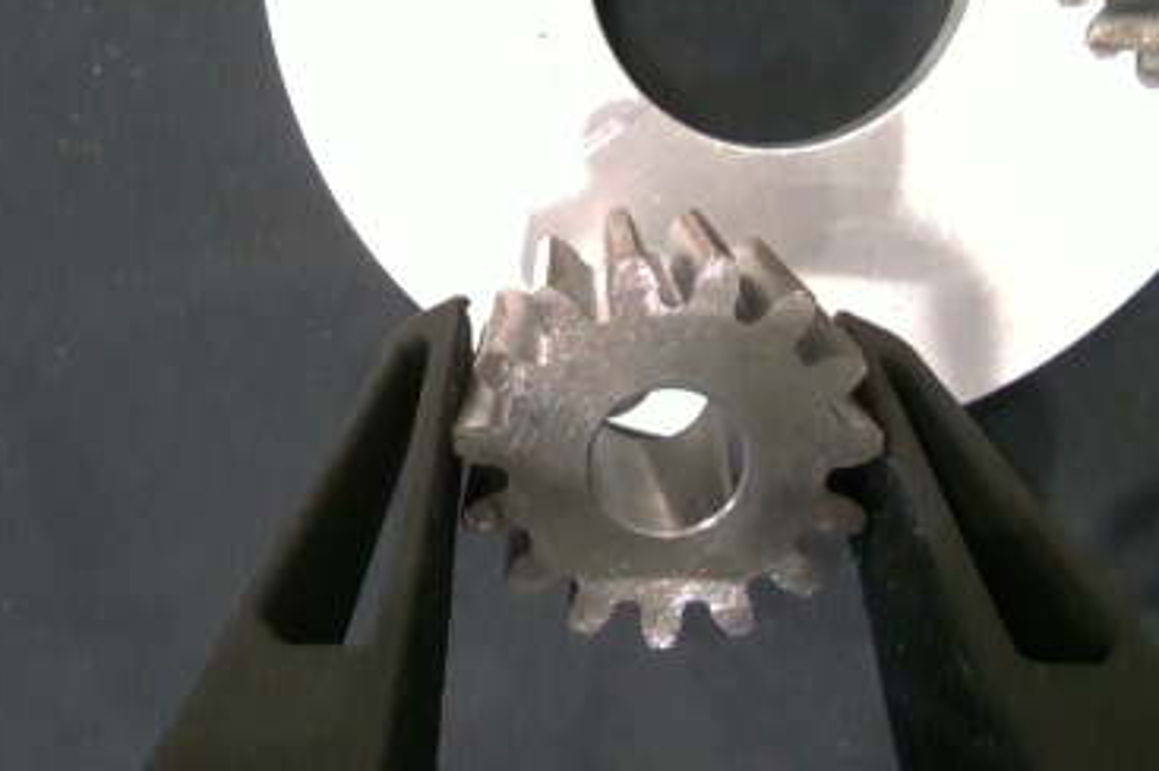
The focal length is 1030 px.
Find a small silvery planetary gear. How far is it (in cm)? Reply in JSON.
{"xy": [655, 510], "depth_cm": 10.6}
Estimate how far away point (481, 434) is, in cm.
10.0
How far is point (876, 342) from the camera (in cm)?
11.4
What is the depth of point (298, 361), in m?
0.16
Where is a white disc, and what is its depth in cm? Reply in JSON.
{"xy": [977, 219], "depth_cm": 14.7}
